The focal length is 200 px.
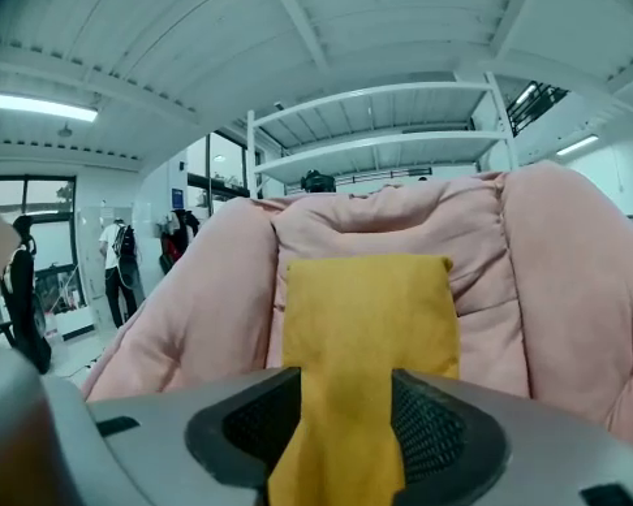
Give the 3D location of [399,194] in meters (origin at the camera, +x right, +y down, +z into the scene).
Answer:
(0.122, -0.090, 0.277)

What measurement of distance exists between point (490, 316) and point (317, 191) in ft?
1.669

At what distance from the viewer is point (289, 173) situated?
175.6 cm

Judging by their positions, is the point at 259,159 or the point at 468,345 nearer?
the point at 468,345

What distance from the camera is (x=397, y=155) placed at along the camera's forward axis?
1.451m

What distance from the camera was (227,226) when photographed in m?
0.336

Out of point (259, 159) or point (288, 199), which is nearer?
point (288, 199)

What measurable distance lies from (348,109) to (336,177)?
65.6 cm

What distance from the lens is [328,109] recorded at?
4.754 feet

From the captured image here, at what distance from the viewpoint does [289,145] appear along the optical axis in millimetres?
2056

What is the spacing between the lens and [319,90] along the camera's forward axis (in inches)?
100.58

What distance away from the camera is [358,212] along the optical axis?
0.922 ft

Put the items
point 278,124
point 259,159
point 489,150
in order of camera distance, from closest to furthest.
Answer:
1. point 489,150
2. point 278,124
3. point 259,159

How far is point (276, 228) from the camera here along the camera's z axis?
0.342 meters

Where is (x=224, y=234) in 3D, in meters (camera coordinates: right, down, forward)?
(-0.152, -0.032, 0.322)

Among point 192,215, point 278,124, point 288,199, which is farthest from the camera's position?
point 192,215

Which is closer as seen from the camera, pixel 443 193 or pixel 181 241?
pixel 443 193

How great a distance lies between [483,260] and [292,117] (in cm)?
181.5

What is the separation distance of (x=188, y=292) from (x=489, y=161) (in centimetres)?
211.9

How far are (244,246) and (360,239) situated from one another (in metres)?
0.182

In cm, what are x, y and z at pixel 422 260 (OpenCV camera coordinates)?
(9.8, 0.6, 16.6)

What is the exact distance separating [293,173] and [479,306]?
5.944 feet

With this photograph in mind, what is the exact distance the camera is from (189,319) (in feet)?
0.738
